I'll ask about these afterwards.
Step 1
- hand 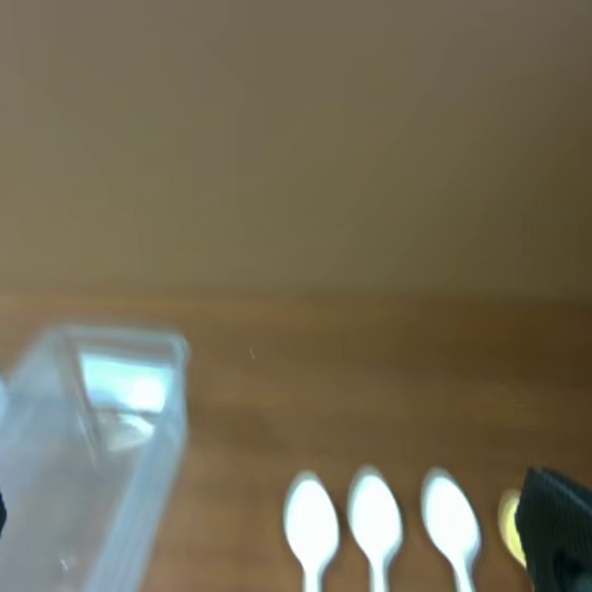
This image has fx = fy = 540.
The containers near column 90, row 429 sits 0.437 m from the gripper's fingertips.
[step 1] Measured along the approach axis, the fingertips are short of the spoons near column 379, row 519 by 0.229 m.
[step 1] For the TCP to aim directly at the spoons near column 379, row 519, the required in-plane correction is 0.091 m right and 0.255 m down.
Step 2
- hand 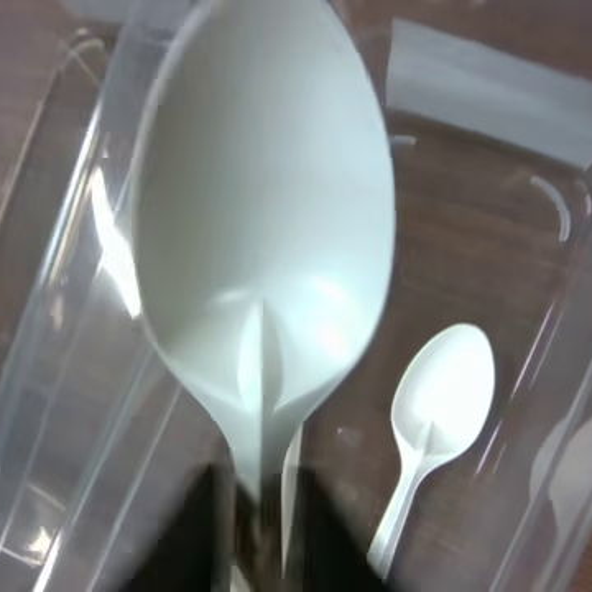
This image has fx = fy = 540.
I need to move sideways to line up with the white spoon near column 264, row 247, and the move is 0.001 m right.
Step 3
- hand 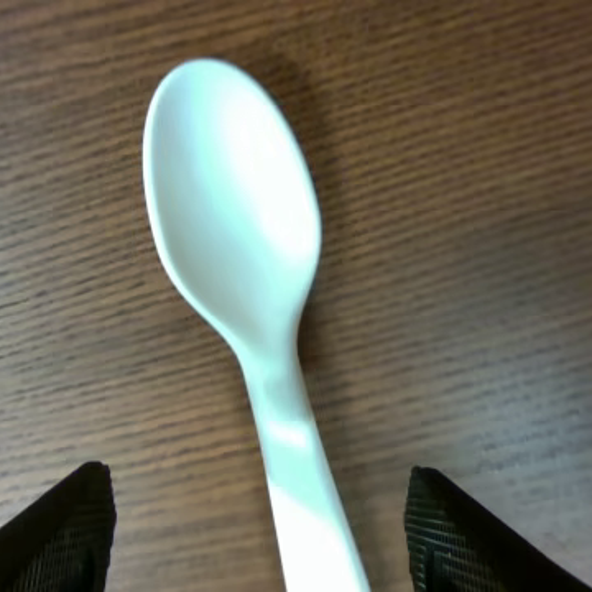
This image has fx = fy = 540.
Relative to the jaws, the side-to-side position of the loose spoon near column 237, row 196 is 0.004 m left.
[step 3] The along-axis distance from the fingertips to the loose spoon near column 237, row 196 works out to 0.028 m.
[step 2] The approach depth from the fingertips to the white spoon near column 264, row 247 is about 0.008 m.
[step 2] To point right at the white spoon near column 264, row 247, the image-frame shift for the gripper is up.
